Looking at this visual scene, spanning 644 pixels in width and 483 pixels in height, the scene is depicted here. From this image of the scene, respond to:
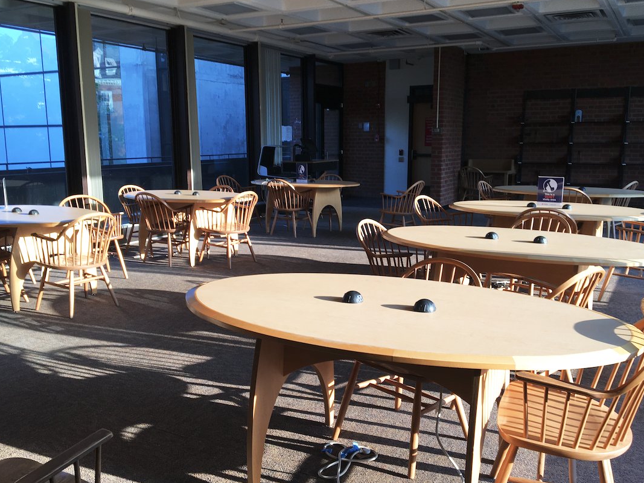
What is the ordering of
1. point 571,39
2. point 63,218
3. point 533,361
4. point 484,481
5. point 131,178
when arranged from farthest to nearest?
point 571,39 > point 131,178 > point 63,218 > point 484,481 > point 533,361

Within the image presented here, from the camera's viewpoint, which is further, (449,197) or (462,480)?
(449,197)

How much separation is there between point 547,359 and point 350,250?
5.32 metres

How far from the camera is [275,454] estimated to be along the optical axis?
2357 millimetres

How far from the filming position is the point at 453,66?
34.8ft

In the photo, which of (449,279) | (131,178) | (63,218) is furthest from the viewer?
(131,178)

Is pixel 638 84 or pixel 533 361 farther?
pixel 638 84

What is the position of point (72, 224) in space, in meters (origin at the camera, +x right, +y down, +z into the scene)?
(-1.86, -0.13, 4.15)

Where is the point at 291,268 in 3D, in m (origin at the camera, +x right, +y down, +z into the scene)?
(-0.32, 0.29, 5.81)

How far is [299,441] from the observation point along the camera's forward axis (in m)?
2.47

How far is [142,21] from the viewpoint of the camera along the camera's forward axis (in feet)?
25.0

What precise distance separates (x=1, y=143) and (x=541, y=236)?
5610 mm

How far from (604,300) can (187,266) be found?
406 centimetres

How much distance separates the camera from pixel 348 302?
2.03 m

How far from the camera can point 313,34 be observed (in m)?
9.25

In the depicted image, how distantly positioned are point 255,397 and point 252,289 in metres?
0.43

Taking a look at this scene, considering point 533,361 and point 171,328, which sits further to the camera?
point 171,328

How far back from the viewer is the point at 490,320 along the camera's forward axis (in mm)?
1855

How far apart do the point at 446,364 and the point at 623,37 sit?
9.91 m

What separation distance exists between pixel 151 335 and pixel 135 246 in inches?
149

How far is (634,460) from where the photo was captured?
2.32m

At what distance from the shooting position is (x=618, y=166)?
402 inches

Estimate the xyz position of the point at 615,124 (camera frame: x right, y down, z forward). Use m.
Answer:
(5.32, -2.13, 10.16)
